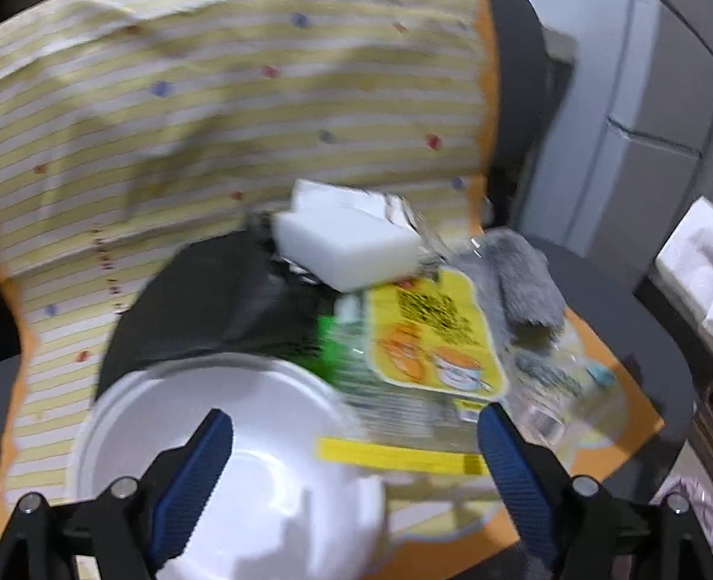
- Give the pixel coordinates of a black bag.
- <219, 298>
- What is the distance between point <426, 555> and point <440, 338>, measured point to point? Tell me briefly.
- Roughly 13.6 cm.
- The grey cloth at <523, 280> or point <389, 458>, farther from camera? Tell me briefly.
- It's the grey cloth at <523, 280>.
